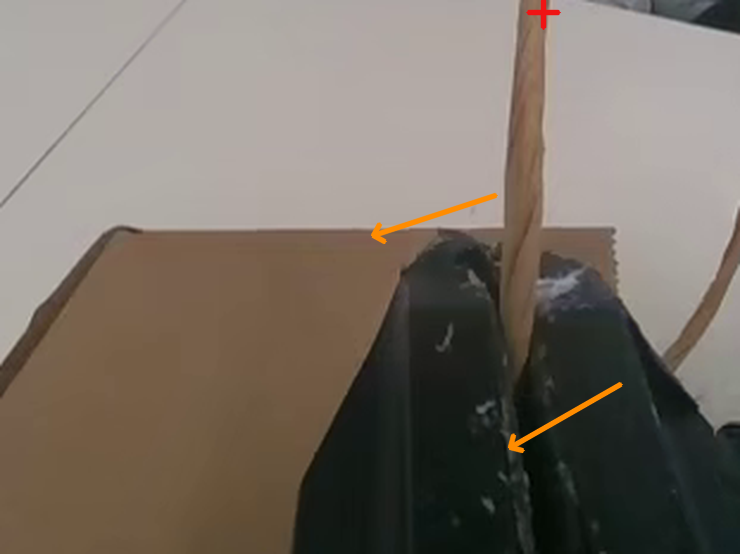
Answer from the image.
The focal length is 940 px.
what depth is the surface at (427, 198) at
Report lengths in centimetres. 42.4 centimeters
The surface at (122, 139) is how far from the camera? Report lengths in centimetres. 43.1 centimeters
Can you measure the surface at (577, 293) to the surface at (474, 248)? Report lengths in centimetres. 1.1 centimeters
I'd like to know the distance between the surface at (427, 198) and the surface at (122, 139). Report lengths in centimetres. 14.1 centimeters
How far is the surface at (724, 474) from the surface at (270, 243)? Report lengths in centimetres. 12.7 centimeters
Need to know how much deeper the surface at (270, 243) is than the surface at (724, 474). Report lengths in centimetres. 11.8 centimeters
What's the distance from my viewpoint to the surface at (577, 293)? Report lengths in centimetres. 7.6 centimeters
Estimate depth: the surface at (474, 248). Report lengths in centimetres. 8.3 centimeters
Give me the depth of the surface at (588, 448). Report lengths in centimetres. 6.3 centimeters
